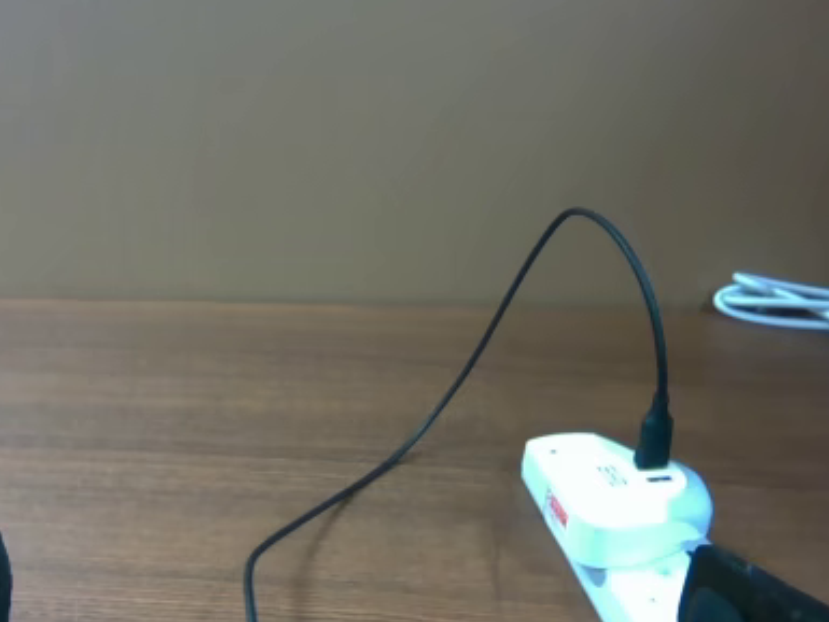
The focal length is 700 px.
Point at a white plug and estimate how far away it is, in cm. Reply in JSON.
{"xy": [627, 517], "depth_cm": 30.3}
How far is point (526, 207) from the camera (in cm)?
59.9
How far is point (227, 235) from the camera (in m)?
0.618
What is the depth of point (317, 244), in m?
0.618
